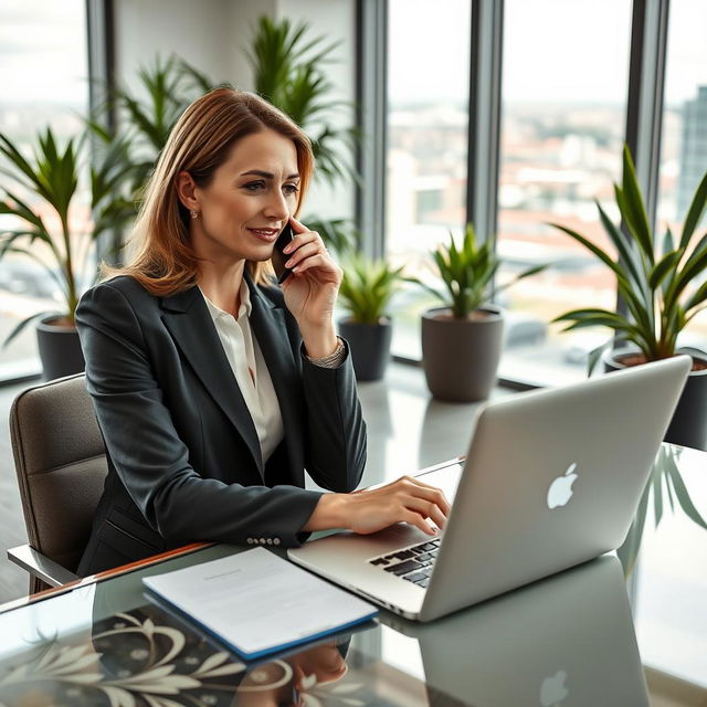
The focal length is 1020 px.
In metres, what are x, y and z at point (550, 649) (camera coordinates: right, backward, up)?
(0.24, -1.24, -0.36)

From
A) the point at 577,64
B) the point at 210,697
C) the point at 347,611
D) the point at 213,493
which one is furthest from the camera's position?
the point at 577,64

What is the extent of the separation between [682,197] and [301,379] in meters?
3.25

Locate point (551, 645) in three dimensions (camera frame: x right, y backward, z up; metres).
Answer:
(0.24, -1.25, -0.36)

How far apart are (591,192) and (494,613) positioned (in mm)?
4113

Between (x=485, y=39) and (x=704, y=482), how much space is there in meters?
3.97

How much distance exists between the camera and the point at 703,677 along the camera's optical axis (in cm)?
119

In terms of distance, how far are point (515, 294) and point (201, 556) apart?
4.26 metres

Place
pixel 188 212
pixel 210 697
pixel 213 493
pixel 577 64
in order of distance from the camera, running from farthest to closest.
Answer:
pixel 577 64 → pixel 188 212 → pixel 213 493 → pixel 210 697

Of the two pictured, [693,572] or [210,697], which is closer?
[210,697]

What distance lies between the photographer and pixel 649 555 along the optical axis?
5.09ft

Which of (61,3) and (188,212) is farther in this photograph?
(61,3)

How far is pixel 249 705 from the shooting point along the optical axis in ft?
3.57

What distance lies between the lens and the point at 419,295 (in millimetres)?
5996

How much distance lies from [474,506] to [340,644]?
0.77ft

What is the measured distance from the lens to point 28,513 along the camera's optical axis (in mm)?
1825

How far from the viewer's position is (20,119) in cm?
536

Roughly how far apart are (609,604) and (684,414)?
2.51 meters

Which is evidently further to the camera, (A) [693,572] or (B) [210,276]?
(B) [210,276]

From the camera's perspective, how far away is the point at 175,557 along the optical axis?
1489 mm

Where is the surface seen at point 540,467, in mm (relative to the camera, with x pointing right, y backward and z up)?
(229, -1241, -140)

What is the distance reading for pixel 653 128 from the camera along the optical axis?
15.6ft

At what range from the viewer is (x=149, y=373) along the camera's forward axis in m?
1.77
